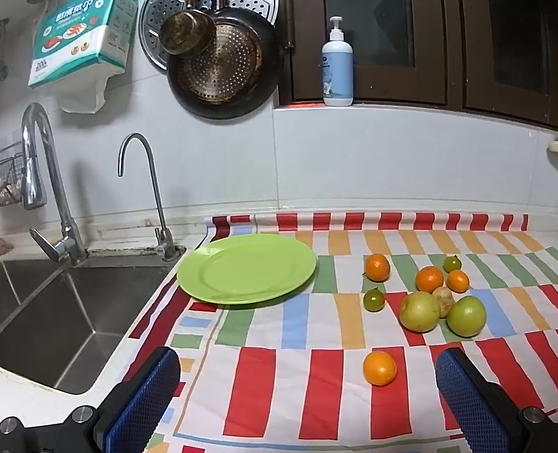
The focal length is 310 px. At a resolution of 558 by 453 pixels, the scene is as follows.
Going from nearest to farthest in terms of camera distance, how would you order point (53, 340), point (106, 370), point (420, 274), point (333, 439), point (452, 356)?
1. point (452, 356)
2. point (333, 439)
3. point (106, 370)
4. point (420, 274)
5. point (53, 340)

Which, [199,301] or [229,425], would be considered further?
[199,301]

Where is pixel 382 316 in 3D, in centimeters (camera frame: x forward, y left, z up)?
(36.5, -13.0, -11.3)

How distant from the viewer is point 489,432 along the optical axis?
0.180ft

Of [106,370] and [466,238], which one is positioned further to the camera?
[466,238]

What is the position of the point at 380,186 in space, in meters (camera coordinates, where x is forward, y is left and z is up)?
(0.608, -0.206, 0.086)

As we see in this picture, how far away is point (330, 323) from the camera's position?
36.5 cm

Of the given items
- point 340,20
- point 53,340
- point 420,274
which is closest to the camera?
point 420,274

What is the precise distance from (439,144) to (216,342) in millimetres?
547

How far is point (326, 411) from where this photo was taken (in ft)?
0.81

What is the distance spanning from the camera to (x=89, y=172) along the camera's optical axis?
666 millimetres

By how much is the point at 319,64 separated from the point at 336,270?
0.43 metres

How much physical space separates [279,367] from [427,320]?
0.17 metres

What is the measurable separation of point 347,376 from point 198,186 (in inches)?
19.82

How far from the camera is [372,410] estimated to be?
0.24 meters

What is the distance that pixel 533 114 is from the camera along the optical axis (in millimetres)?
539

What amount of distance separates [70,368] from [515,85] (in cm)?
125.5

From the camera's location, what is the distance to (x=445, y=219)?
58.6cm

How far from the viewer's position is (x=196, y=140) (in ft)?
2.02

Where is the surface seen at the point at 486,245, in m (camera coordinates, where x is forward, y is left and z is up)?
(0.519, -0.413, -0.029)

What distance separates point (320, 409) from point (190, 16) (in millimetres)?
589

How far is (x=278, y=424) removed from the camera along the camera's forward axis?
23.7 cm

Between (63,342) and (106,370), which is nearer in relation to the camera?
(106,370)
